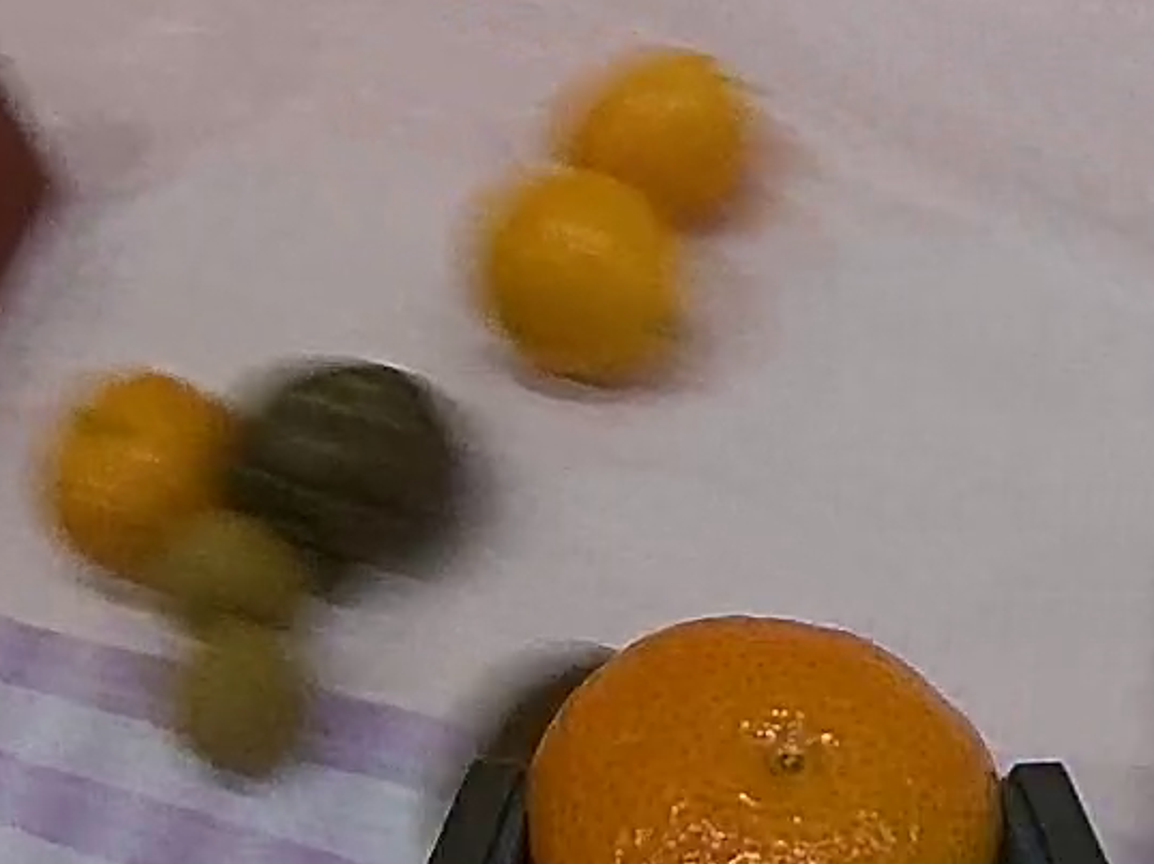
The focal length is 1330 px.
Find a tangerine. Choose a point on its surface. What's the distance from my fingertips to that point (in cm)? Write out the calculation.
Where the fingertips would meet: pixel (773, 822), depth ≈ 12.9 cm
Tangerine: pixel (764, 843), depth ≈ 10.0 cm
Ahead = object depth − fingertip depth = 10.0 − 12.9 = -2.9 cm
Right of the fingertips ≈ -0.1 cm
Down from the fingertips ≈ -0.7 cm
Distance = √(ahead² + right² + down²) = √((-2.9)² + (-0.1)² + (-0.7)²) = 3.0 cm
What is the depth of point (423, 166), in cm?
28.4
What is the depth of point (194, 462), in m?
0.212
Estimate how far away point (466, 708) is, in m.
0.202
